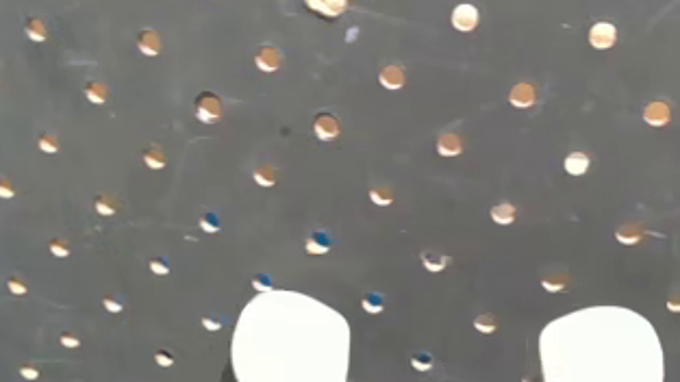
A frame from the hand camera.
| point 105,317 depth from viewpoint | 18 centimeters |
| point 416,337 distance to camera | 16 centimeters |
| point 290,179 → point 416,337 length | 5 centimeters |
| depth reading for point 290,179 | 15 centimeters |
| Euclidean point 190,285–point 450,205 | 7 centimeters |
